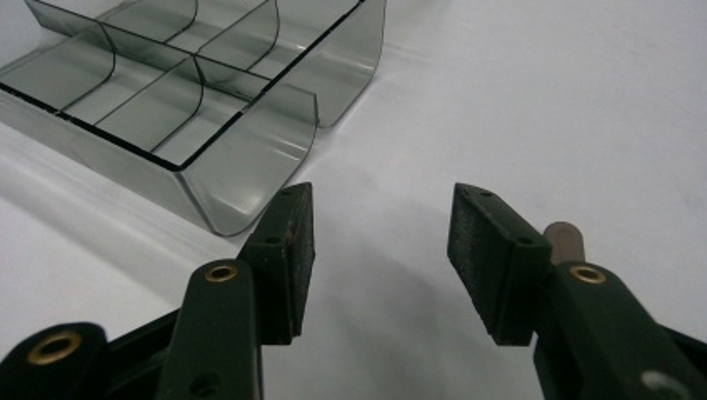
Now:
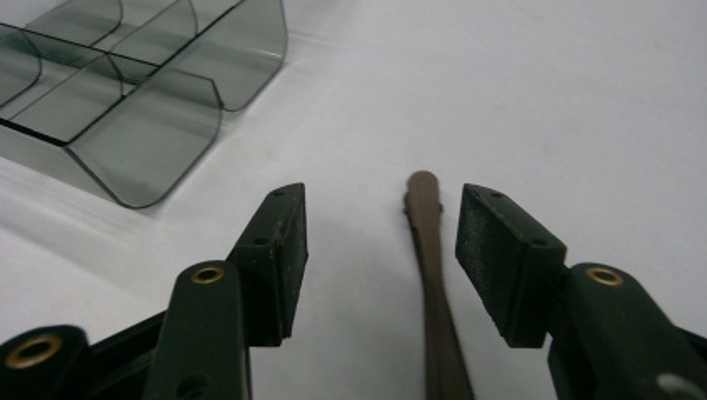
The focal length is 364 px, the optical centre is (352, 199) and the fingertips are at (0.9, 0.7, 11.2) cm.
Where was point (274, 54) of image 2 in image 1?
[369, 67]
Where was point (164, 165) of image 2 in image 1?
[259, 189]
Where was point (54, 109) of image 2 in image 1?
[137, 115]
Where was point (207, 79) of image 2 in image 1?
[311, 94]
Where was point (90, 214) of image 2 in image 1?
[171, 235]
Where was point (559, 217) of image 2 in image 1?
out of view
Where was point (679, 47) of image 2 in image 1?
out of view
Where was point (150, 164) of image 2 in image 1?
[248, 188]
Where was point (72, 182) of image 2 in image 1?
[158, 201]
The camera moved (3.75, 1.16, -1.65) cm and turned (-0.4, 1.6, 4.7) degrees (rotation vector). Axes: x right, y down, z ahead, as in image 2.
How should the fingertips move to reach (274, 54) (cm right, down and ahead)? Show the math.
Match in image 1: (369, 67)
Lens distortion: small
With the camera's turn undone = (369, 67) rotated by (0.4, -1.6, -4.7) degrees = (348, 64)
Parallax in x = 348 − 274 = 74 px
Pixels from centre = 348 − 352 = -4 px
Depth = (focal length × move right − pixels from centre × move ahead) / parallax = (364 × 3.75 − (-4) × (-1.65)) / 74 = (1365 − 6.6) / 74 = 1358.4 / 74 = 18.4 cm
Right of the camera = (x − centre x) × depth / focal length = (274 − 352) × 18.4 / 364 = -3.9 cm
Down from the camera = (y − centre y) × depth / focal length = (54 − 199) × 18.4 / 364 = -7.3 cm
From the fingertips = (right, down, depth) − fingertips = (-3.9, -7.3, 18.4) − (0.9, 0.7, 11.2) = (-4.8, -8.0, 7.2) cm
Would closing now pinch that exact spot? no
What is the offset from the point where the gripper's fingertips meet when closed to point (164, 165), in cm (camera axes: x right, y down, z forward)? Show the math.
Match in image 1: (259, 189)
Lens distortion: small
With the camera's turn undone = (259, 189) rotated by (0.4, -1.6, -4.7) degrees = (247, 195)
Parallax in x = 247 − 164 = 83 px
Pixels from centre = 247 − 352 = -105 px
Depth = (focal length × move right − pixels from centre × move ahead) / parallax = (364 × 3.75 − (-105) × (-1.65)) / 83 = (1365 − 173.25) / 83 = 1191.75 / 83 = 14.4 cm
Right of the camera = (x − centre x) × depth / focal length = (164 − 352) × 14.4 / 364 = -7.4 cm
Down from the camera = (y − centre y) × depth / focal length = (165 − 199) × 14.4 / 364 = -1.3 cm
From the fingertips = (right, down, depth) − fingertips = (-7.4, -1.3, 14.4) − (0.9, 0.7, 11.2) = (-8.3, -2.0, 3.2) cm
Would closing now pinch that exact spot? no
